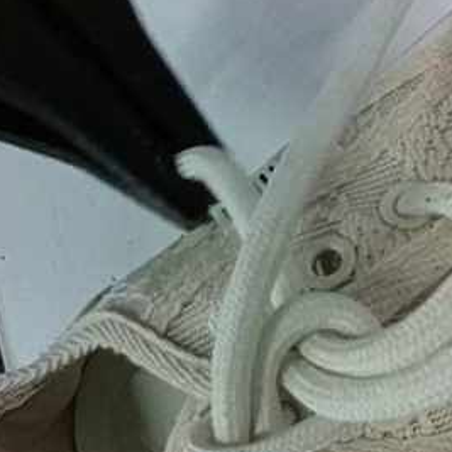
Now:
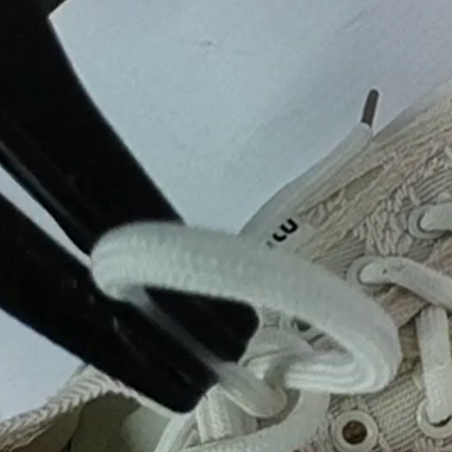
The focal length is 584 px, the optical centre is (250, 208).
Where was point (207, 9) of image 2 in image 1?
out of view
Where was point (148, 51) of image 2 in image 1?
out of view
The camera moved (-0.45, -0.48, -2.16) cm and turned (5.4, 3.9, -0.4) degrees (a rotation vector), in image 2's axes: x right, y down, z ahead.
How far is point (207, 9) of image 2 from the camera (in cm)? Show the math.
In image 1: out of view, so can't triangulate
Depth: about 24.4 cm
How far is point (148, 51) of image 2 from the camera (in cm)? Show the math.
In image 1: out of view, so can't triangulate
Depth: about 26.1 cm
